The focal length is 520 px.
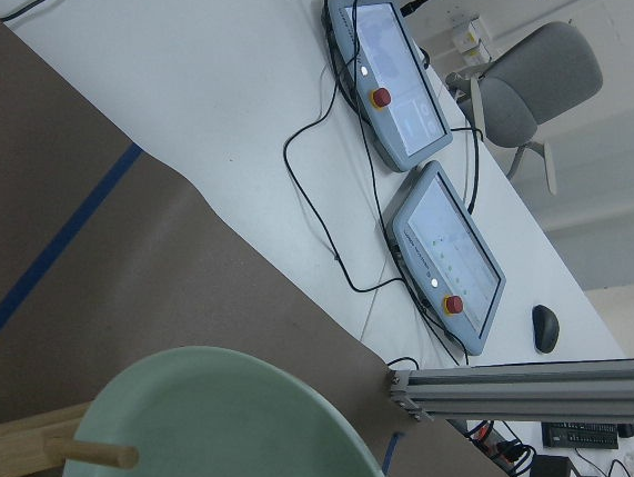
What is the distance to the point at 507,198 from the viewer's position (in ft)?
3.821

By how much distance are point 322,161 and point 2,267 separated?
474 mm

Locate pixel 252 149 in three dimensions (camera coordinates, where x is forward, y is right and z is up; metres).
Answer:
(0.644, -0.080, 0.111)

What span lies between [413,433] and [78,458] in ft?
1.401

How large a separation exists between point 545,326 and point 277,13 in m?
0.830

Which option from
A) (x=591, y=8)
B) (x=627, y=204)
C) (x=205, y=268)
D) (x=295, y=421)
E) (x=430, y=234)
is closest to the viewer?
(x=295, y=421)

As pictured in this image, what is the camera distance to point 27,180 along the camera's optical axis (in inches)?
13.66

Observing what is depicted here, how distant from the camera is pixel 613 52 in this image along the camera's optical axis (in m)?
2.086

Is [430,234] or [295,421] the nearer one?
[295,421]

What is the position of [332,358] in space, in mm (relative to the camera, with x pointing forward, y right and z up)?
(517, 16, -120)

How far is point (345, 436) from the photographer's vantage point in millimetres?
197

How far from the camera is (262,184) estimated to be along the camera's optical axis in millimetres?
644

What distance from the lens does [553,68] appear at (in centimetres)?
158.1

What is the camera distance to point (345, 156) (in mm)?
775

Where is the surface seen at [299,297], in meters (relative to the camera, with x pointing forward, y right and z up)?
(0.503, -0.017, -0.057)

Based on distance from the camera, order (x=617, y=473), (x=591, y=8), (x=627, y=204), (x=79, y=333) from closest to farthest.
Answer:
(x=79, y=333), (x=617, y=473), (x=591, y=8), (x=627, y=204)

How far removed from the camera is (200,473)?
0.240 metres

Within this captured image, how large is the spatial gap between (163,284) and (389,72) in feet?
1.981

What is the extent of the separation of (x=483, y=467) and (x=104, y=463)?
0.591 metres

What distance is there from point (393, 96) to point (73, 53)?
50.9 cm

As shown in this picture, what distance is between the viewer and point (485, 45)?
2.196m

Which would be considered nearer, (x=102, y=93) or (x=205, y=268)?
(x=205, y=268)

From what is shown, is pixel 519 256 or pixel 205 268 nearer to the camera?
pixel 205 268
